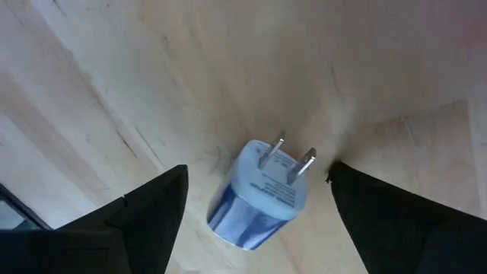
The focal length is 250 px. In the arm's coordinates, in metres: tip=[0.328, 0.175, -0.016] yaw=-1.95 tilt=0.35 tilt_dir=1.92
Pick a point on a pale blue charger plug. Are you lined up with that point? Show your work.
Pale blue charger plug: pixel (262, 193)
Spot straight below the gripper: (267, 179)
Error right in the picture ≈ 0.003 m
Error up in the picture ≈ 0.017 m (measured in the arm's xy plane; from this camera angle, the point appears below the landing spot)
Picture right, in the arm's axes = (cos(yaw), sin(yaw)) = (cos(-1.95), sin(-1.95)) = (-0.370, -0.929)
Picture up, in the arm's axes = (-sin(yaw), cos(yaw)) = (0.929, -0.370)
Move = error right × picture right + error up × picture up = 0.003 × (-0.370, -0.929) + 0.017 × (0.929, -0.370) = (0.015, -0.009) m
Goal = tip + move = (0.328, 0.175) + (0.015, -0.009) = (0.343, 0.166) m
Length of the move = √(0.015² + (-0.009)²) = 0.017 m
Lined up (within 0.02 m)? 0.017 < 0.02, so yes
